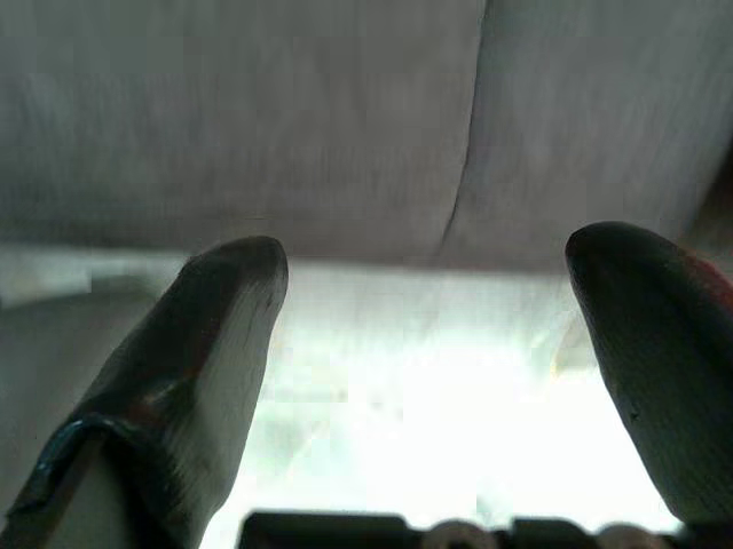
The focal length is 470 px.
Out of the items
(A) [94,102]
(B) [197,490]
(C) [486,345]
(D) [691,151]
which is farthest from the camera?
(C) [486,345]

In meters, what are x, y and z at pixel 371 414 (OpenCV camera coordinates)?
(0.008, 0.212, 0.647)

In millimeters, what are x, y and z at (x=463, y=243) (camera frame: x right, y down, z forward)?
(57, -12, 271)

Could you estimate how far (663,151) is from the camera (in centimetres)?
23.9

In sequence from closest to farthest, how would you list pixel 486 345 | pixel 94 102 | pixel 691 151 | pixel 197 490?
pixel 197 490 → pixel 94 102 → pixel 691 151 → pixel 486 345

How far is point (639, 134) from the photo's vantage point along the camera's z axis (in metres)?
0.235

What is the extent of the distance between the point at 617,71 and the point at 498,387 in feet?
1.786

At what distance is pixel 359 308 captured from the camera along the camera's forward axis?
0.635 m

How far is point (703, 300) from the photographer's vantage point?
2.52 inches

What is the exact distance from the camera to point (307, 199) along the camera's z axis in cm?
22.6

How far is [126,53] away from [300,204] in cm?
9.3

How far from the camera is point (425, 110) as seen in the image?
8.57 inches

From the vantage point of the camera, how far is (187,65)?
18.3 cm

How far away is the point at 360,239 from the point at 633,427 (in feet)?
0.626

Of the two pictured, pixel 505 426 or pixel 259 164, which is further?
pixel 505 426

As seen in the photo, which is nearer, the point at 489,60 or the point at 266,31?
the point at 266,31

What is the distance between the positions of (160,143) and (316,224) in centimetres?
8.2

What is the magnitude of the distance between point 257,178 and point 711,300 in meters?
0.184

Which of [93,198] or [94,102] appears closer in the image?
[94,102]

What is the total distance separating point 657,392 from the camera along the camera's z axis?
7.0cm

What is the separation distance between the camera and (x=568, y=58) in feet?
0.729

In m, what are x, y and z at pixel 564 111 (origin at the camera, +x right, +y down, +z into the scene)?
(0.098, -0.076, 0.229)

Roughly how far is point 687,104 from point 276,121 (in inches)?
8.01
